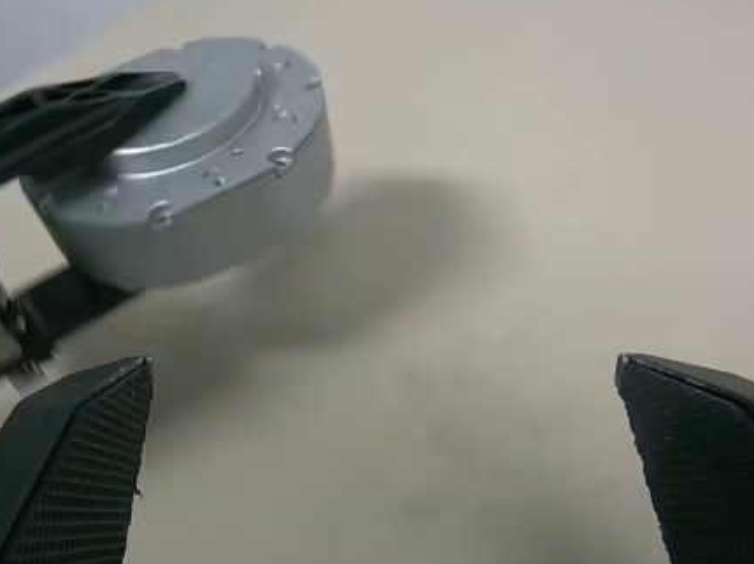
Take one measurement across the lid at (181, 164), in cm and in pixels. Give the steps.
True size ≈ 8.5 cm
Endpoints: (59, 246), (320, 72)
Size in pixels = √((320 − 59)² + (246 − 72)²) = 314 px
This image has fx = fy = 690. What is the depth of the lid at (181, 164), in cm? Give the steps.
Depth = focal length × true size / size in pixels = 690 × 8.5 / 314 = 18.7 cm
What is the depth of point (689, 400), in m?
0.083
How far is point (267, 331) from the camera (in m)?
0.234
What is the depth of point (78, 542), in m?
0.072
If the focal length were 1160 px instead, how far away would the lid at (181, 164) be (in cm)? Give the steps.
Depth = focal length × true size / size in pixels = 1160 × 8.5 / 314 = 31.4 cm
